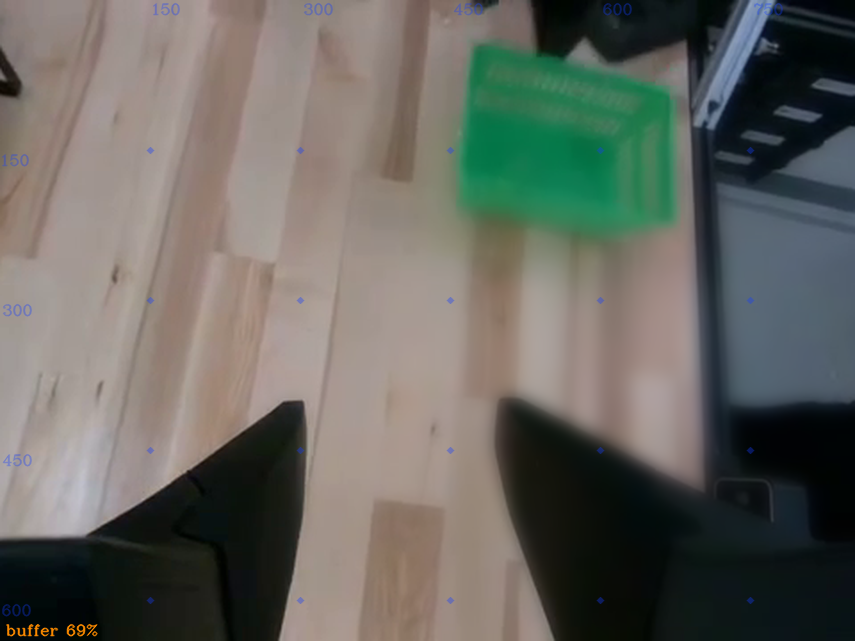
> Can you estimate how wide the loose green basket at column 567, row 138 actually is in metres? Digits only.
0.167
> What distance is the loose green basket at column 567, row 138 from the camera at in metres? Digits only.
0.473
